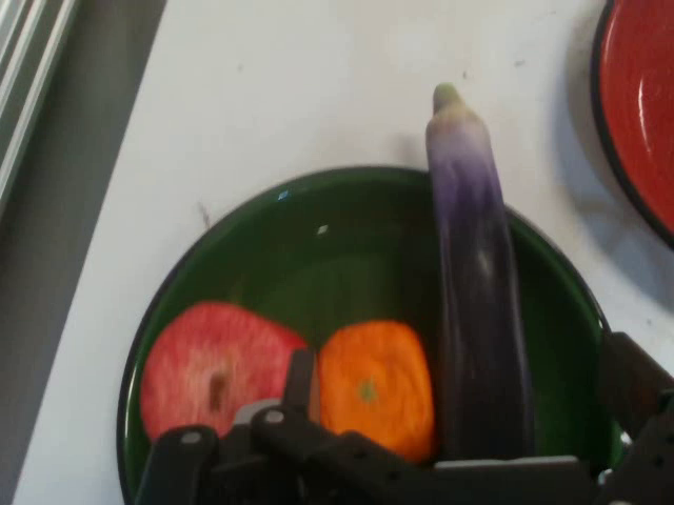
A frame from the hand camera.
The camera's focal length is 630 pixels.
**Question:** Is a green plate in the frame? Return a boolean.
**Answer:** True

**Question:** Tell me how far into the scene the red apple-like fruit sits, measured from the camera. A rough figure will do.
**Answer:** 264 millimeters.

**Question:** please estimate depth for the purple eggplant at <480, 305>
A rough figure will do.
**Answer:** 252 millimeters.

